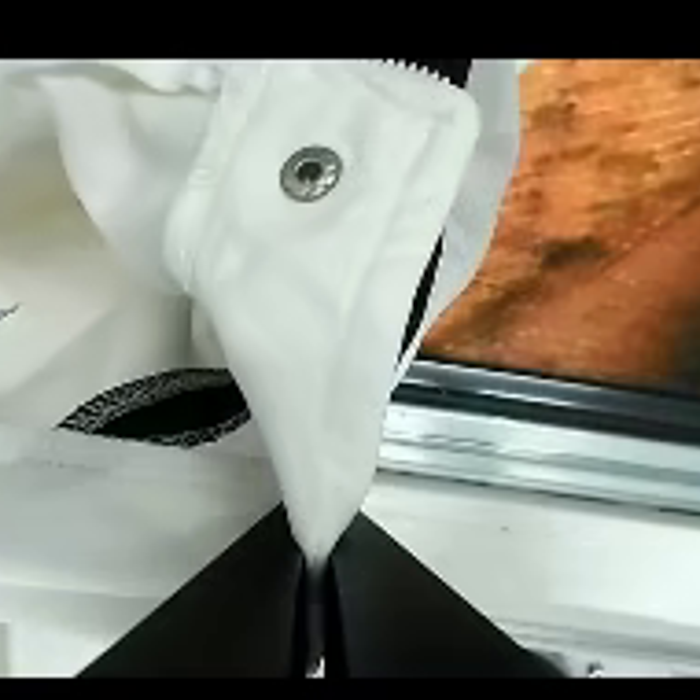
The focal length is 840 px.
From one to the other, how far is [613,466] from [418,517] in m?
0.107

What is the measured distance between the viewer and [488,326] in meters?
0.427

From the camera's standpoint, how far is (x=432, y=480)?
0.452 meters

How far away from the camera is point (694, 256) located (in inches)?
16.45

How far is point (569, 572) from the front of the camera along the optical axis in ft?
1.530

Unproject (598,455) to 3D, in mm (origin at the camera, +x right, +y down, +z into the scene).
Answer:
(132, 56, 451)

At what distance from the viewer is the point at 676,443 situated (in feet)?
1.483

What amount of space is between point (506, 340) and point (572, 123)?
106 mm

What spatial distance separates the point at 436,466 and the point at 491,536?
0.169ft

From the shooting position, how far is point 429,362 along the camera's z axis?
0.433 m

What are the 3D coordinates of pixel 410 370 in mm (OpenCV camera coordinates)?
(31, 11, 434)

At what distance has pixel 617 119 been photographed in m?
0.394

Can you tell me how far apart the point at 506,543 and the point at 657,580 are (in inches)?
3.45

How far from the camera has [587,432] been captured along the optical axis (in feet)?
1.467

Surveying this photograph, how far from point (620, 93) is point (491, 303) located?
4.25 inches

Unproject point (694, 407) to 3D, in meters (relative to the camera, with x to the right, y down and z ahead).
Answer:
(0.178, 0.030, 0.447)

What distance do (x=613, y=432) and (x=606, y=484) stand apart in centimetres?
2.9

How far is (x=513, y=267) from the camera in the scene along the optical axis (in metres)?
0.416
